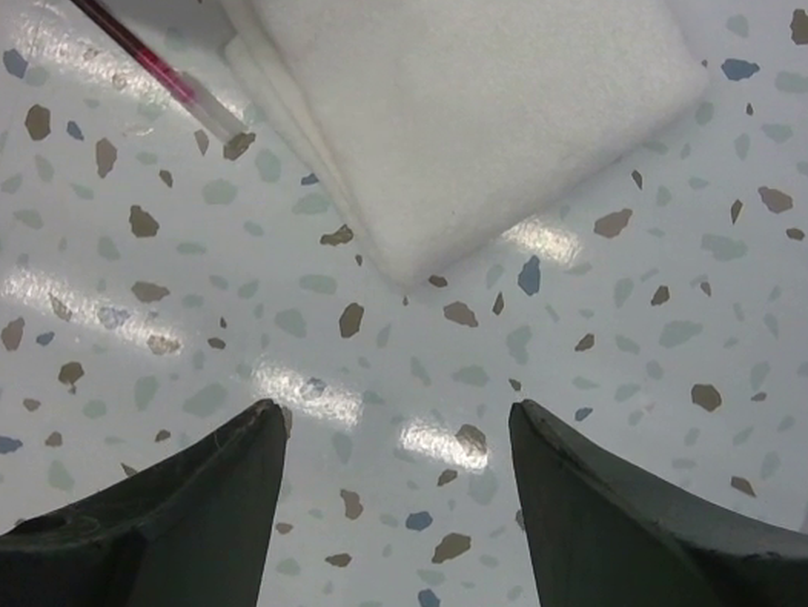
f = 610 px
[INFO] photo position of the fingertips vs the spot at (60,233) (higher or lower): lower
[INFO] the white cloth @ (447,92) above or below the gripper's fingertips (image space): above
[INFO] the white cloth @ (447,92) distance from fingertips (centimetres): 20
